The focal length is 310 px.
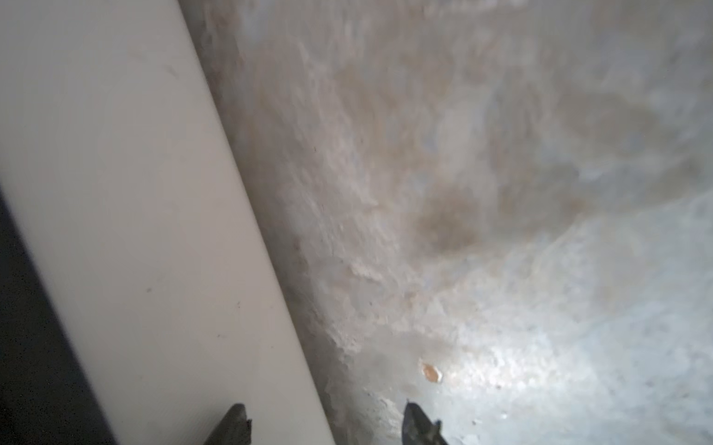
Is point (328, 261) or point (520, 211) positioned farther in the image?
point (328, 261)

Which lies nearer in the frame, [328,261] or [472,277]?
[472,277]

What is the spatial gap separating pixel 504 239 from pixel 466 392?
0.067m

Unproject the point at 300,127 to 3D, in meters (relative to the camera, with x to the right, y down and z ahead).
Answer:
(-0.025, -0.037, 0.133)

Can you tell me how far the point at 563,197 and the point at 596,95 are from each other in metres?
0.027

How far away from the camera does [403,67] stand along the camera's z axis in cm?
11.2

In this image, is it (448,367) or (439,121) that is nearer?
(439,121)

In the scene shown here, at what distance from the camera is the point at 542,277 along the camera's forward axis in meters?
0.113

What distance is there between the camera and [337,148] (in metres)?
0.129

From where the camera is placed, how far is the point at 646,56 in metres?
0.090

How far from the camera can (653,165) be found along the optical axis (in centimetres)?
9.5

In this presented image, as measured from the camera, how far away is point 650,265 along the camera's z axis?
0.102 meters

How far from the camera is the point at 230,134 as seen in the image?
14.8 centimetres

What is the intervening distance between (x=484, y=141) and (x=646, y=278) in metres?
0.060

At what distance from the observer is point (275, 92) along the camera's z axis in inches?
5.23

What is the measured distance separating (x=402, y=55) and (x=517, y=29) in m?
0.033

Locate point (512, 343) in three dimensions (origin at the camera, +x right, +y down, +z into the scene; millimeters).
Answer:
(58, 44, 124)
